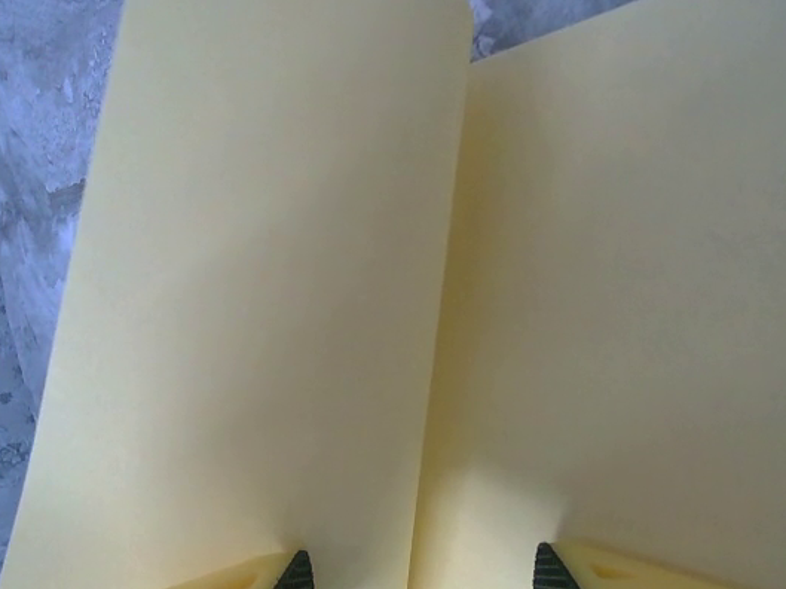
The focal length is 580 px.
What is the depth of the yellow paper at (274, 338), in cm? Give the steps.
True size ≈ 6.4 cm
Opposite edges: (62, 311), (431, 359)
Size in pixels = √((431 - 62)² + (359 - 311)²) = 372 px
Depth = focal length × true size / size in pixels = 580 × 6.4 / 372 = 10.0 cm
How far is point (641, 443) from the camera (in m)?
0.080
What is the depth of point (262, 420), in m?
0.094
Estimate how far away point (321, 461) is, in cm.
9.8
